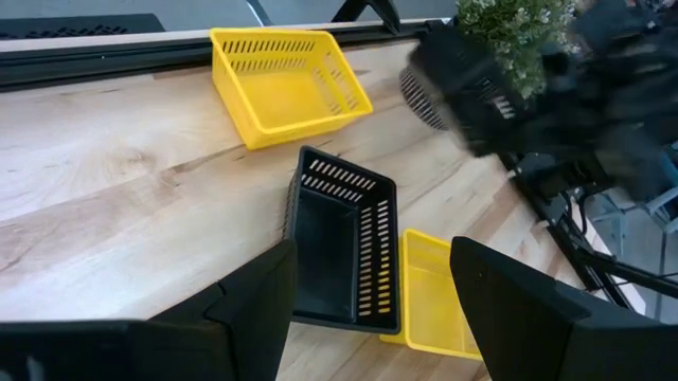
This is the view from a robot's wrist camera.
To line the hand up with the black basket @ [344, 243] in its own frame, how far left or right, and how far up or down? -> 8mm to the left; 120mm down
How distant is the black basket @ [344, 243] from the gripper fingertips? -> 259mm
